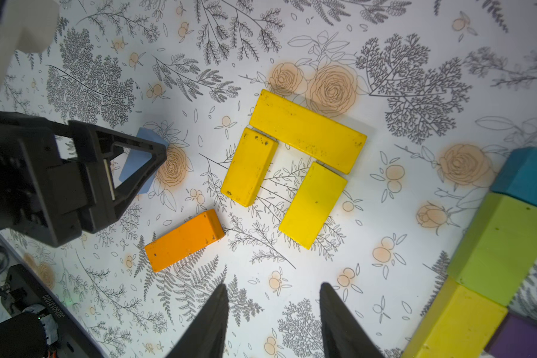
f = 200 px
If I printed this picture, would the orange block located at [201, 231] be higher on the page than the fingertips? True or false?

True.

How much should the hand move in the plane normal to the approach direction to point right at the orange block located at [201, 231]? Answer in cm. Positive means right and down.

(-6.7, 3.8)

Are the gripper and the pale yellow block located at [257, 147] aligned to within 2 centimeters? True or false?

False.

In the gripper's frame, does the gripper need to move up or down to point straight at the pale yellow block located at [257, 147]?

up

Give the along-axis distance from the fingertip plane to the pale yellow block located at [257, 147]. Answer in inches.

4.0

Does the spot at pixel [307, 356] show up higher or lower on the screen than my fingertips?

Lower.

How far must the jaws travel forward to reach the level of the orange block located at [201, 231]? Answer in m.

0.087

